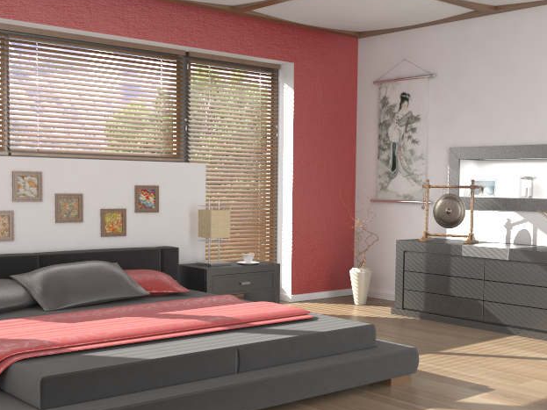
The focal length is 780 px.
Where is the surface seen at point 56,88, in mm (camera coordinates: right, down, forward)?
(-1540, -827, 5633)

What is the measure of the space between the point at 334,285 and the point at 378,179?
3.51 ft

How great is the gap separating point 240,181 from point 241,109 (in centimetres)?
62

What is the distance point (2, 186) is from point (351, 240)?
3405 mm

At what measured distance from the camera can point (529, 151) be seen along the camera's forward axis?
5954 mm

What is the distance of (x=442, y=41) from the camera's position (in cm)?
661

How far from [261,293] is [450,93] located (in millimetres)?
2310

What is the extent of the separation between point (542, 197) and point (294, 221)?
2.10m

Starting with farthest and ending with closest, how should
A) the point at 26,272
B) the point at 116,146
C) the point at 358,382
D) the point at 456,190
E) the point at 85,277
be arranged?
the point at 456,190, the point at 116,146, the point at 26,272, the point at 85,277, the point at 358,382

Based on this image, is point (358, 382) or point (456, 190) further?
point (456, 190)

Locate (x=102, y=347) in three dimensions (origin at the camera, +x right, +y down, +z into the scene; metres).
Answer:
(-0.76, 0.63, 3.45)

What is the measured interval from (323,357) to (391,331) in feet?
5.97

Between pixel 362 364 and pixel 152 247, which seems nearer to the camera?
pixel 362 364

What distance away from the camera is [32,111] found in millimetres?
5597

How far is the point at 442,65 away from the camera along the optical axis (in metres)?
6.62

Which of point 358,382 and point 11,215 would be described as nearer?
point 358,382

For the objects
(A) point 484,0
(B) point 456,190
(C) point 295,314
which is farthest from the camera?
(B) point 456,190

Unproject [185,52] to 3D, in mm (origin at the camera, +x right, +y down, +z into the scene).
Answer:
(-706, -1229, 6375)

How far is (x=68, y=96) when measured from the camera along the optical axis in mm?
5720

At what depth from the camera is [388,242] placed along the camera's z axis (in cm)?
708

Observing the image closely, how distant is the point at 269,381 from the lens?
11.2ft

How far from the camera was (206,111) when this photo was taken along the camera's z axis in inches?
258

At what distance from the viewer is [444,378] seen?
4.16 m
